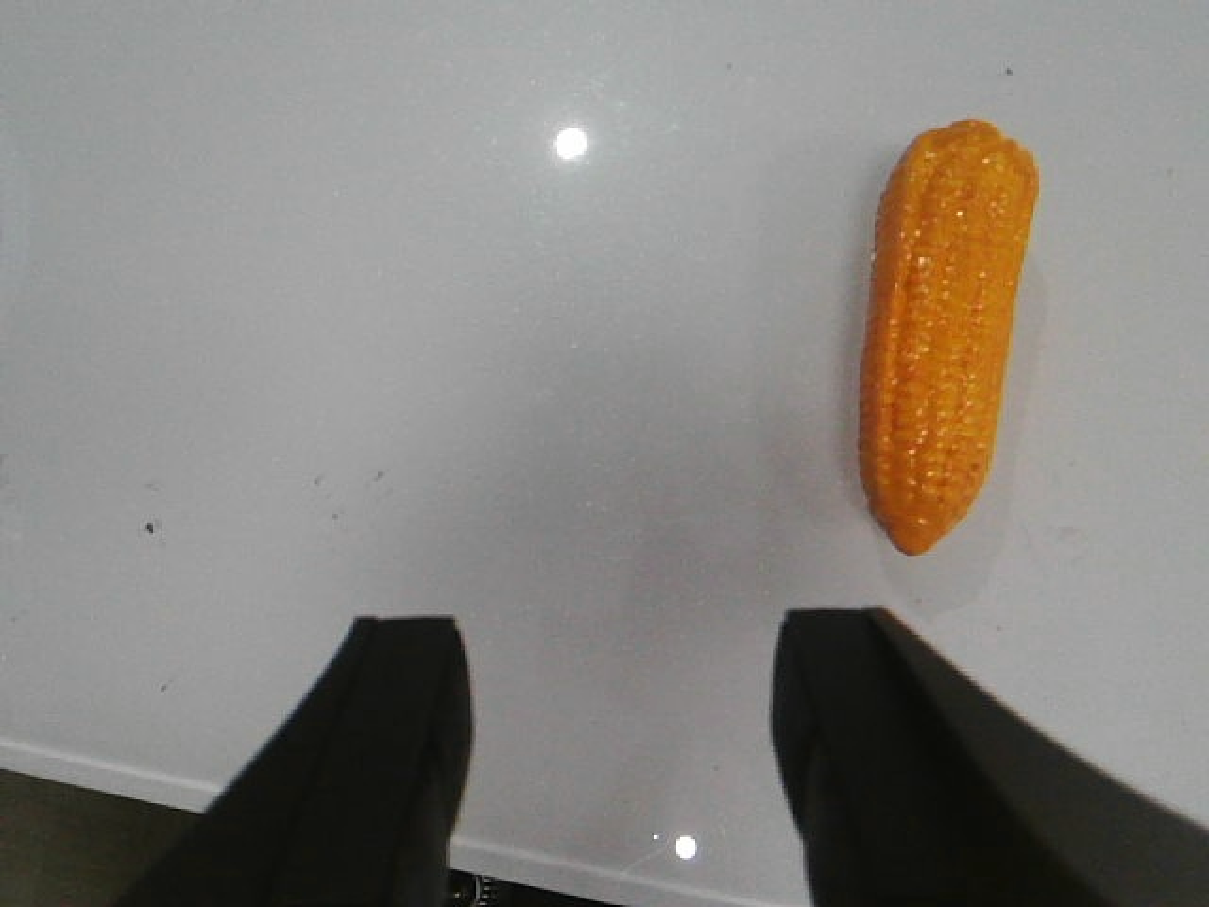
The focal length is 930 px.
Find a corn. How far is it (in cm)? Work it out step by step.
Pixel: (958, 197)
Endpoints: (899, 547), (971, 121)
Size in the image = √((971 - 899)² + (547 - 121)²) = 432 px
True size ≈ 13.3 cm
Depth = focal length · true size / size in the image = 930 · 13.3 / 432 = 28.6 cm
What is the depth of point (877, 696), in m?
0.095
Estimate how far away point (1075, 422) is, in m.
0.301
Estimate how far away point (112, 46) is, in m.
0.393
